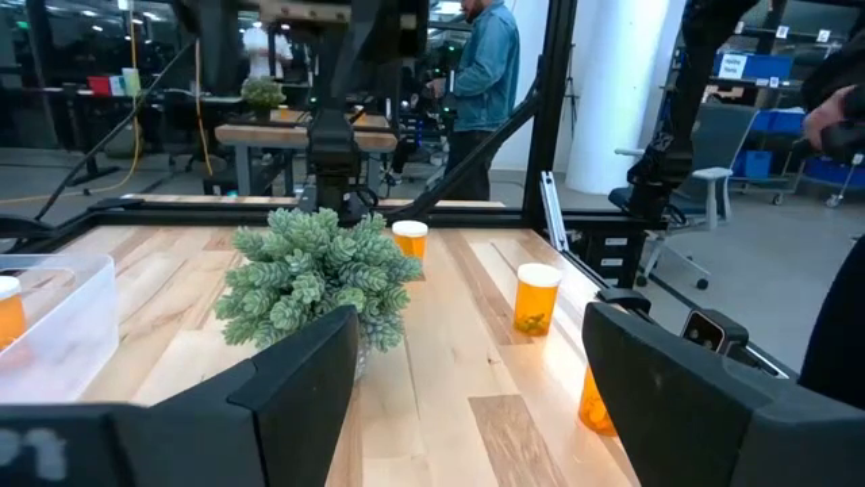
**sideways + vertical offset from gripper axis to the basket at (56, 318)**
To line the gripper up with the basket at (56, 318) in its own frame, it should move 266 mm to the left and 88 mm down.

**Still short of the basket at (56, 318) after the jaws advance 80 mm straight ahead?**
yes

